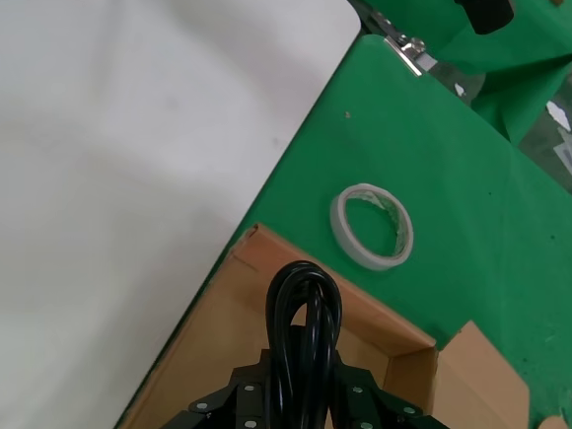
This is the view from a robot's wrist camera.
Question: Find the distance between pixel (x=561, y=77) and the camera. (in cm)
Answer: Around 109.4 cm.

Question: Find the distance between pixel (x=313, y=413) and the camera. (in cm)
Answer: Around 12.9 cm.

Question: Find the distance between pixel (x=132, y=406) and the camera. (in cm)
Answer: Around 23.3 cm.

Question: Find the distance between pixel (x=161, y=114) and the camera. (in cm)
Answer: Around 33.8 cm.

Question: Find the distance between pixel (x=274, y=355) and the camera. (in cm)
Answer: Around 13.9 cm.

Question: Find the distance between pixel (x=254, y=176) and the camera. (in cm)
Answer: Around 35.7 cm.

